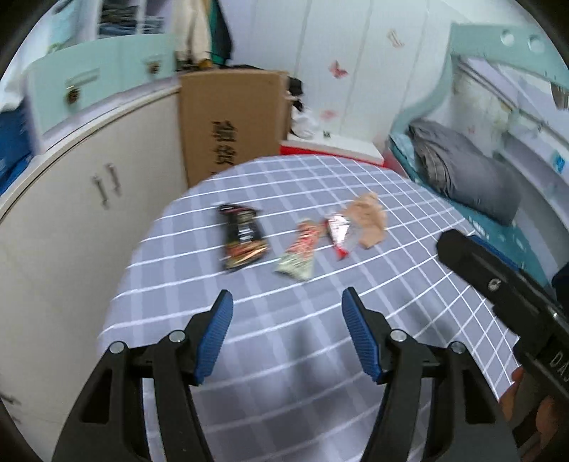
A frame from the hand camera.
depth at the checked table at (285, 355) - 15.5 cm
